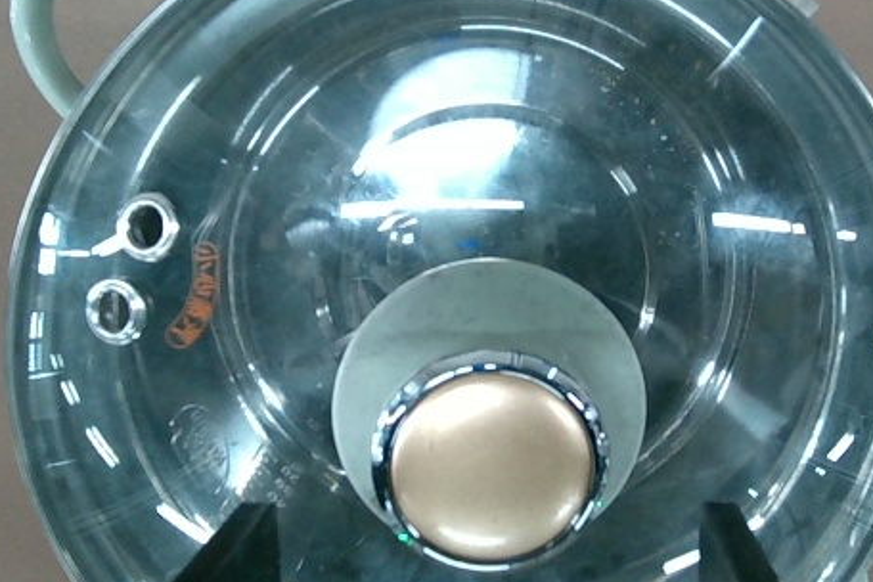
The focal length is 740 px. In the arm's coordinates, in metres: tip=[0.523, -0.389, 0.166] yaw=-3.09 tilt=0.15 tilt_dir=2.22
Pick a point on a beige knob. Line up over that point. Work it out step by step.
Beige knob: pixel (494, 452)
Where the gripper would land: (489, 520)
Offset right in the image ≈ 0.001 m
Offset up in the image ≈ 0.027 m
Image right, in the arm's axes = (cos(yaw), sin(yaw)) = (cos(-3.09), sin(-3.09)) = (-0.999, -0.052)
Image up, in the arm's axes = (-sin(yaw), cos(yaw)) = (0.052, -0.999)
Move = offset right * image right + offset up * image up = 0.001 * (-0.999, -0.052) + 0.027 * (0.052, -0.999) = (0.000, -0.027) m
Target = tip + move = (0.523, -0.389) + (0.000, -0.027) = (0.523, -0.416) m
Distance to move = sqrt(0.000^2 + (-0.027)^2) = 0.027 m
Already lined up (within 0.02 m)? 0.027 >= 0.02, so no
